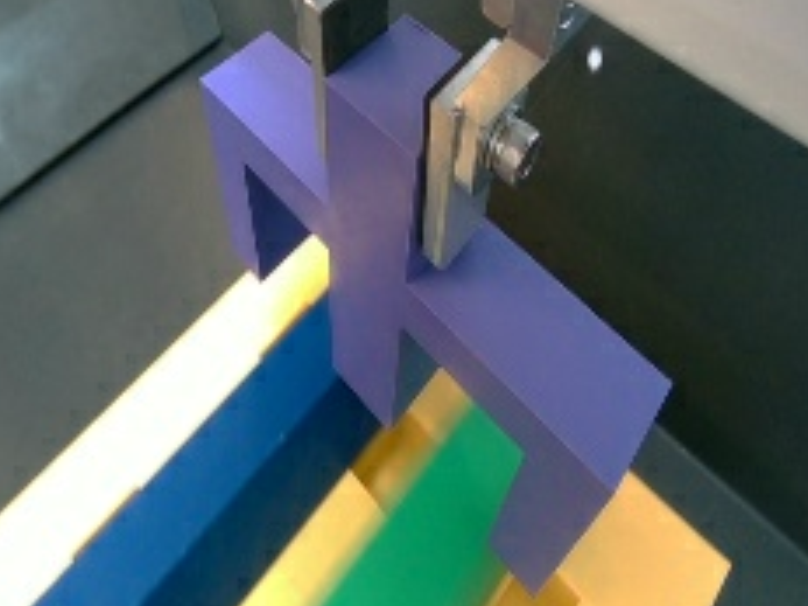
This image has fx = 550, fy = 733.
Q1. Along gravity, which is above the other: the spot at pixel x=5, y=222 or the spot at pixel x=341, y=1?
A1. the spot at pixel x=341, y=1

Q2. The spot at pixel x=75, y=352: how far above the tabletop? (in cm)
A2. 0.0 cm

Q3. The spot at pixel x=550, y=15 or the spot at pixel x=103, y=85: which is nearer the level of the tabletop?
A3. the spot at pixel x=103, y=85

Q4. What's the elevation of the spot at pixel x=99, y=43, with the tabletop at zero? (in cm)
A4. 3.5 cm

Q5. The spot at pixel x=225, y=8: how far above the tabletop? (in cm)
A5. 2.6 cm

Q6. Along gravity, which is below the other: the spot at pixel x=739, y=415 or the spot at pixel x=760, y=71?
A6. the spot at pixel x=739, y=415

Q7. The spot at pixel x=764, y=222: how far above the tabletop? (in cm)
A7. 9.5 cm

